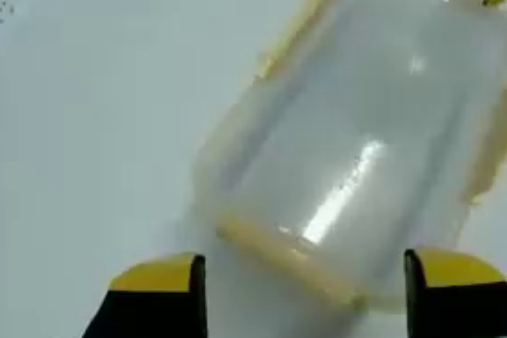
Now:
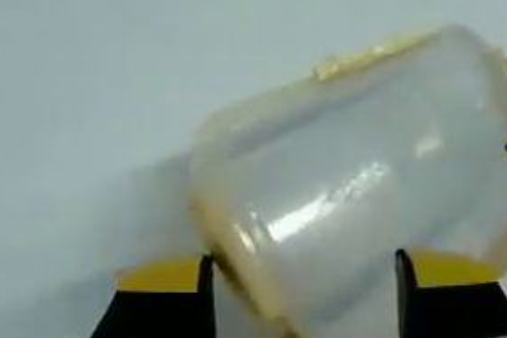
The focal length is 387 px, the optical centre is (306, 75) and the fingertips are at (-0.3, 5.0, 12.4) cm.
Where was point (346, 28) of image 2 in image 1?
[272, 2]
